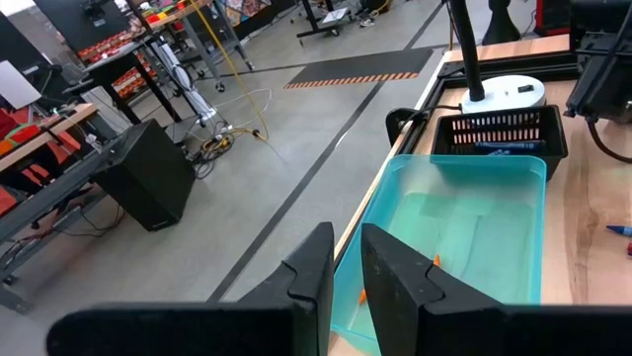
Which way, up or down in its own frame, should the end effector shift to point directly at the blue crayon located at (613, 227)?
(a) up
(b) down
b
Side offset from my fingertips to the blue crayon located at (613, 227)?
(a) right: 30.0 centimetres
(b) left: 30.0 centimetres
a
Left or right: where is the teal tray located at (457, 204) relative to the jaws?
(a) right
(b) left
a
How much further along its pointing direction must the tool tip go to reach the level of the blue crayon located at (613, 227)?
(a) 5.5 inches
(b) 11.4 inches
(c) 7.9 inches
c
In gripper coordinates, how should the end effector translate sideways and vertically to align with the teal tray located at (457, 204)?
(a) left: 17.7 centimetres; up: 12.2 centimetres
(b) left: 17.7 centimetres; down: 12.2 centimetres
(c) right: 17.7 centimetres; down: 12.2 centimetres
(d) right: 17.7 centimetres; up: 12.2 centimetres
c
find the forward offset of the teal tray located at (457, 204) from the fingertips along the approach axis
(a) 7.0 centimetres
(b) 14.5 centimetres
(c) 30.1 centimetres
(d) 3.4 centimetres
c
